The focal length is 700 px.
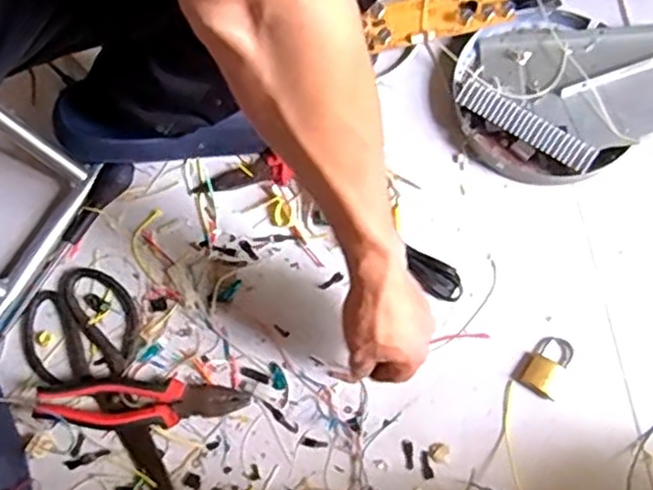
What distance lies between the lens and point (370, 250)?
47.8 cm

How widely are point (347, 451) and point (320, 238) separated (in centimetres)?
21.3

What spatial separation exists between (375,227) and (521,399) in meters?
0.30

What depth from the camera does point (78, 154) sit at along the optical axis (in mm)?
708

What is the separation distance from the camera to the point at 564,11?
777 millimetres

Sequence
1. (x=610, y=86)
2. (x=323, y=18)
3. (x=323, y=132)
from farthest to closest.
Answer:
(x=610, y=86) > (x=323, y=132) > (x=323, y=18)

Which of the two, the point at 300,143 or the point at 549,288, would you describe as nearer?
the point at 300,143

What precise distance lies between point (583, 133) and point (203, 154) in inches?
15.77

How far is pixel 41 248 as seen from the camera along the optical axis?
0.71 metres

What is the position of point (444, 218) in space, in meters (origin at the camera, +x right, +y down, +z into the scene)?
(0.124, -0.027, 0.730)

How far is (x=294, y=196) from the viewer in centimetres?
73.2

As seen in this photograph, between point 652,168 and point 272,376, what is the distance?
44.1 centimetres

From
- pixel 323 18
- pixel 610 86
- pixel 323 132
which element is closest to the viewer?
pixel 323 18

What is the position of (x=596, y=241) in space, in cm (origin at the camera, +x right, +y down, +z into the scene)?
(27.6, -0.3, 71.2)

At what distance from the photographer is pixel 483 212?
2.397 ft

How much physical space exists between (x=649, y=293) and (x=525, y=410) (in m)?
0.18

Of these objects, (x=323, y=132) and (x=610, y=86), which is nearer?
(x=323, y=132)

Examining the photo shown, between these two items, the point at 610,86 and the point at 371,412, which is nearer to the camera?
the point at 371,412

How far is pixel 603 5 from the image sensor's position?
0.80 metres

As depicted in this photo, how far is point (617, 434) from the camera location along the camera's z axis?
65.8cm

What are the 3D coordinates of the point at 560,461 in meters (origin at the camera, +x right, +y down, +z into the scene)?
(0.219, 0.203, 0.652)

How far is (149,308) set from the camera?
2.289 feet

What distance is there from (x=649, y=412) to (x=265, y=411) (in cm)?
36.7
